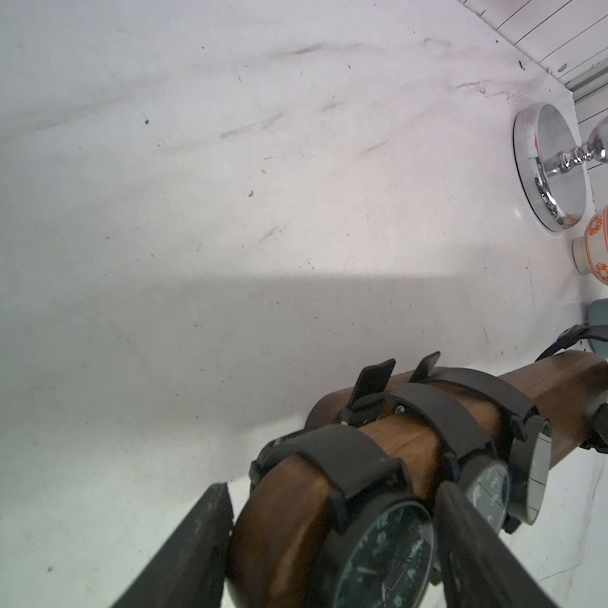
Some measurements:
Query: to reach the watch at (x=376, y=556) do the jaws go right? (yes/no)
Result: yes
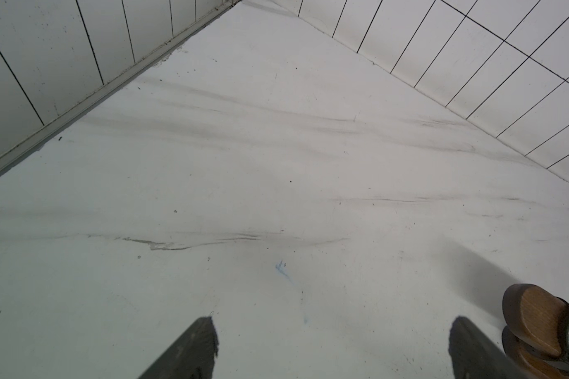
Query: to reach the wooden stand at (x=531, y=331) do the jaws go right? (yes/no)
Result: yes
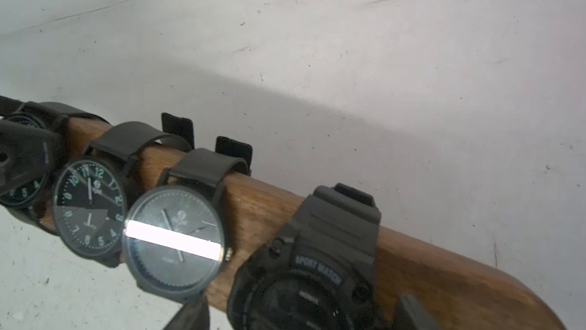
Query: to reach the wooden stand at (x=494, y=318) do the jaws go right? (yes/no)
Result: yes
